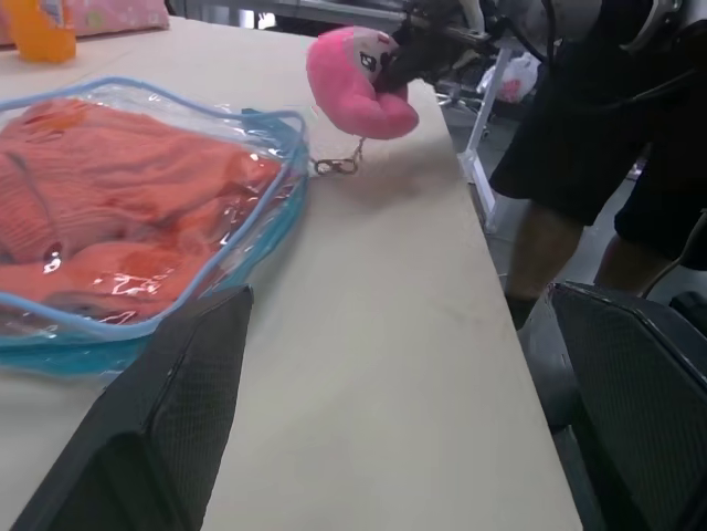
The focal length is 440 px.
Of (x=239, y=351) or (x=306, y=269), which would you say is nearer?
(x=239, y=351)

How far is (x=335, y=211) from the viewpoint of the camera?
0.962ft

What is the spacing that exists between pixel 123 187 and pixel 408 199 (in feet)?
0.621

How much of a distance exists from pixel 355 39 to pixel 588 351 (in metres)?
0.284

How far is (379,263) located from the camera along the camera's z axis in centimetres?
26.0

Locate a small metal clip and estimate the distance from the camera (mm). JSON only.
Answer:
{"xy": [337, 166], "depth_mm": 345}

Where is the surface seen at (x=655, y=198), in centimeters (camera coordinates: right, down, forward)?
(57.0, -13.1, 81.0)

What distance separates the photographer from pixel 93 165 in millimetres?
236

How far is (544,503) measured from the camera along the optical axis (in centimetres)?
16.1

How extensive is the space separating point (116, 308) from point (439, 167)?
28.3 centimetres

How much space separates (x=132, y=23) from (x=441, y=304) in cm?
62.2

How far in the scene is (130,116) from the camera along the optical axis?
0.285 m

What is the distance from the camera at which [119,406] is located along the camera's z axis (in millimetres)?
58

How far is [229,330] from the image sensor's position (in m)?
0.086

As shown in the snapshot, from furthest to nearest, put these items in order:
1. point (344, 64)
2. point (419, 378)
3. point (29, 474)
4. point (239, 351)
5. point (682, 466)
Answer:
point (344, 64) → point (419, 378) → point (29, 474) → point (239, 351) → point (682, 466)

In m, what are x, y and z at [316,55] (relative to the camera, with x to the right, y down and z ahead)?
(-0.026, -0.148, 0.301)

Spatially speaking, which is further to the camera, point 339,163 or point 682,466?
point 339,163

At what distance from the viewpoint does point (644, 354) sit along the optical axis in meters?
0.070
